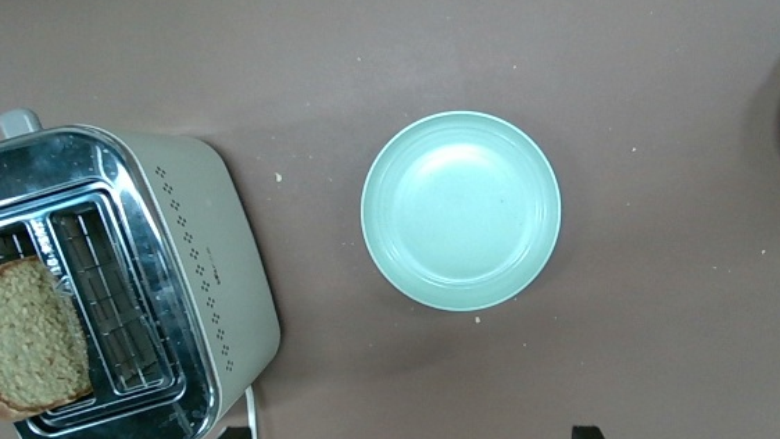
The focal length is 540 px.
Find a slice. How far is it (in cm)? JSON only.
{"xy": [45, 366], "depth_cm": 37.5}
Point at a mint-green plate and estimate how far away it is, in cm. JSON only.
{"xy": [461, 200], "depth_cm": 55.0}
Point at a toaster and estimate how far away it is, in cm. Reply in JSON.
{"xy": [133, 217], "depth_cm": 37.3}
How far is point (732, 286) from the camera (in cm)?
57.5
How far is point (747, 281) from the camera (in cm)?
57.4
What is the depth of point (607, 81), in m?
0.545
